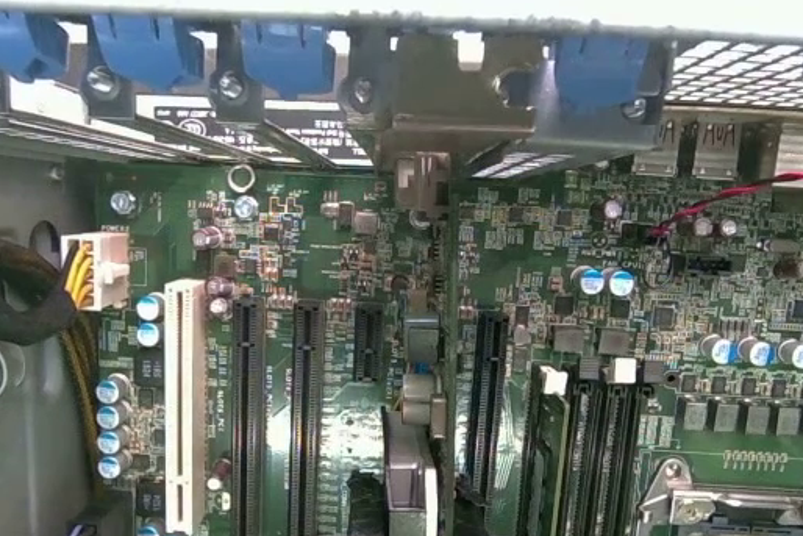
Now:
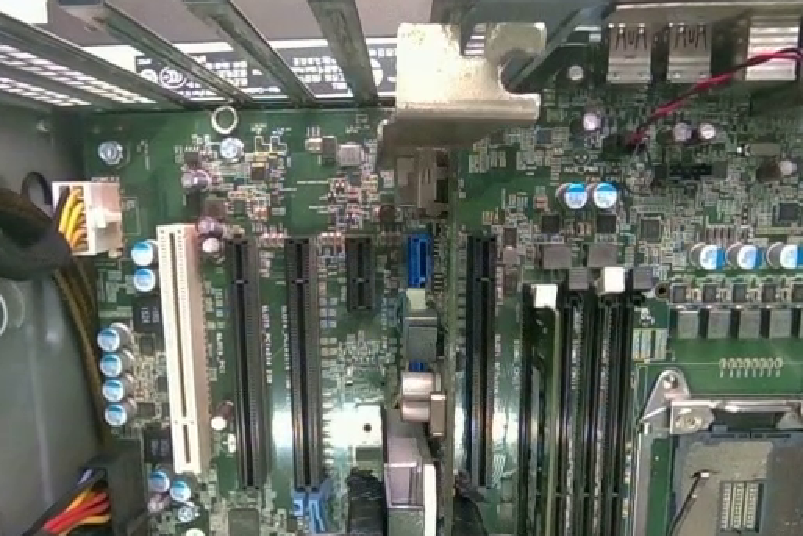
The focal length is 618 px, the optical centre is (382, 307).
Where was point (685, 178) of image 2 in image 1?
[703, 273]
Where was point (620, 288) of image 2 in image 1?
[631, 379]
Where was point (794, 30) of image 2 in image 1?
out of view
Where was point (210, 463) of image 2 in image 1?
[202, 520]
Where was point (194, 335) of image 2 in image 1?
[195, 392]
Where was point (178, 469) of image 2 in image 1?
[170, 528]
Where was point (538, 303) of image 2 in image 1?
[547, 390]
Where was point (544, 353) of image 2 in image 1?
[550, 441]
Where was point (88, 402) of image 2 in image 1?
[82, 456]
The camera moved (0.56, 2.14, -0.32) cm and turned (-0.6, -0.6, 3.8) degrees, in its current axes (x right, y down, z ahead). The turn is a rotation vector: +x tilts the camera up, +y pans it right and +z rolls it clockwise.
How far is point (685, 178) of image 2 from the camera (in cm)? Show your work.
In image 1: (703, 273)
Lens distortion: small
Without the rotation = (703, 273) rotated by (0.6, 0.6, -3.8) degrees = (708, 245)
Shift in y = 245 − 178 = 67 px
Pixels from centre = 245 − 307 = -62 px
Depth = (focal length × move down − pixels from centre × move ahead) / shift = (618 × 2.14 − (-62) × (-0.32)) / 67 = (1322.52 − 19.84) / 67 = 1302.68 / 67 = 19.4 cm
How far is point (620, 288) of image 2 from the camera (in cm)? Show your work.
In image 1: (631, 379)
Lens distortion: small
Without the rotation = (631, 379) rotated by (0.6, 0.6, -3.8) degrees = (642, 356)
Shift in y = 356 − 288 = 68 px
Pixels from centre = 356 − 307 = 49 px
Depth = (focal length × move down − pixels from centre × move ahead) / shift = (618 × 2.14 − 49 × (-0.32)) / 68 = (1322.52 − (-15.68)) / 68 = 1338.2 / 68 = 19.7 cm
